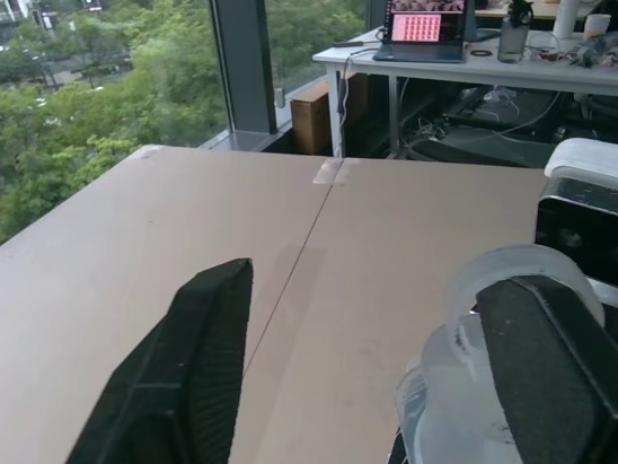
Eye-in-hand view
Input: Now find how far point column 61, row 369 is from the open laptop at pixel column 425, row 22. A rough figure will do.
Output: about 1.52m
Input: please estimate depth for point column 358, row 409
A rough figure will do.
Output: about 0.34m
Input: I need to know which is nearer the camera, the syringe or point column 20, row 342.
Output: not visible
